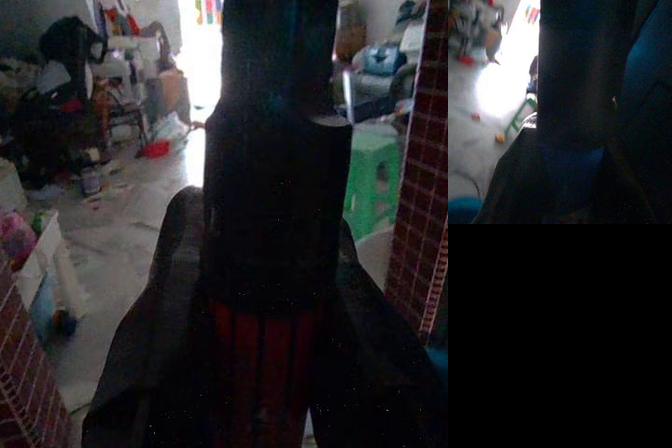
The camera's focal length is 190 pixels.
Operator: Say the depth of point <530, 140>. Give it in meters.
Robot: 0.064m
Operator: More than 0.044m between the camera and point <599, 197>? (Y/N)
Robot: Y
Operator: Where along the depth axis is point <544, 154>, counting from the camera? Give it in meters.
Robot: 0.063m
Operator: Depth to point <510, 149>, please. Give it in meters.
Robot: 0.064m
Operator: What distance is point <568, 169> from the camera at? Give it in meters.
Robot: 0.063m
